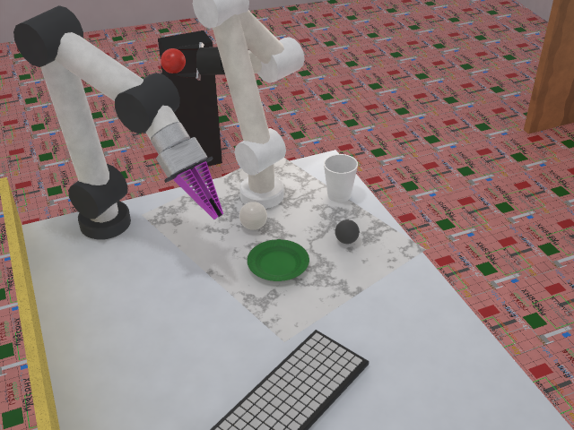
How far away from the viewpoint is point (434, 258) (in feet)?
9.118

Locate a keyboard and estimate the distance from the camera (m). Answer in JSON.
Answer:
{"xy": [297, 388], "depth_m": 1.320}

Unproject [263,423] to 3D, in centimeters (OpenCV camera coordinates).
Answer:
(-4.2, 36.9, 125.8)

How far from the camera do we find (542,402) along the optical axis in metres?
1.306

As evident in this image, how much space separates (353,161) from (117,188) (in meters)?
0.576

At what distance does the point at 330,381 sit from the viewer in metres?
1.332

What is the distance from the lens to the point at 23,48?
143.3 centimetres

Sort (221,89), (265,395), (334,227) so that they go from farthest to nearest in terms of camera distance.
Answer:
(221,89) > (334,227) > (265,395)

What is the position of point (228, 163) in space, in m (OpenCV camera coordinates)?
(-0.273, -0.240, 3.307)

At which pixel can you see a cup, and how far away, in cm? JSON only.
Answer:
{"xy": [340, 182], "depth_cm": 173.4}

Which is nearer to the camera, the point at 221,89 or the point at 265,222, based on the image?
the point at 265,222

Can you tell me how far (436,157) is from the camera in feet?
10.928

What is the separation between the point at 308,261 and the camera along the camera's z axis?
1591 mm

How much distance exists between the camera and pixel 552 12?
311.9 cm

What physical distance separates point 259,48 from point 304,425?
0.859m

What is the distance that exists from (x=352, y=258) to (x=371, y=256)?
4.4cm

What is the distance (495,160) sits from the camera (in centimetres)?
330.3

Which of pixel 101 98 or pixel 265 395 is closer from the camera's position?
pixel 265 395

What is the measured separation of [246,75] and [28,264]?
646 mm
